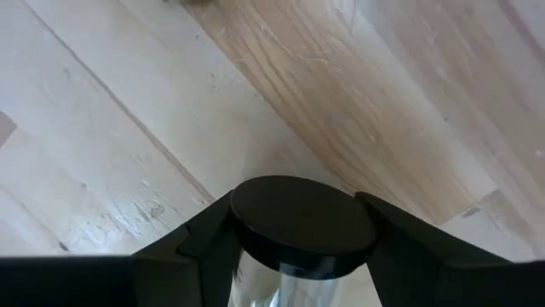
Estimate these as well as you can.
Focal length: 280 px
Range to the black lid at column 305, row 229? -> Approximately 8.1 centimetres
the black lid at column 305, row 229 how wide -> Approximately 4.3 centimetres
